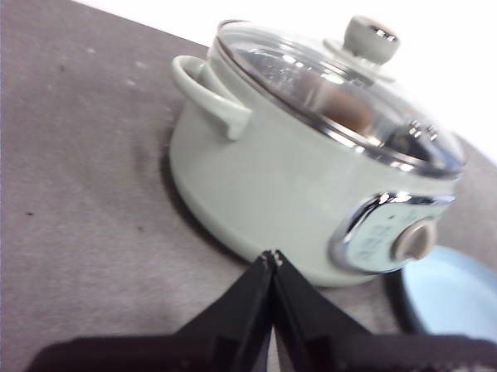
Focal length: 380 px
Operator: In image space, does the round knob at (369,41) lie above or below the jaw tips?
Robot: Above
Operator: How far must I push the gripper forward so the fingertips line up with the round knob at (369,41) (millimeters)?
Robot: About 201 mm
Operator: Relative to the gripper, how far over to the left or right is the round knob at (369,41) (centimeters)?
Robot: Right 8 cm
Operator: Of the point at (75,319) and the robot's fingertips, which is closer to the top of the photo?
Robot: The robot's fingertips
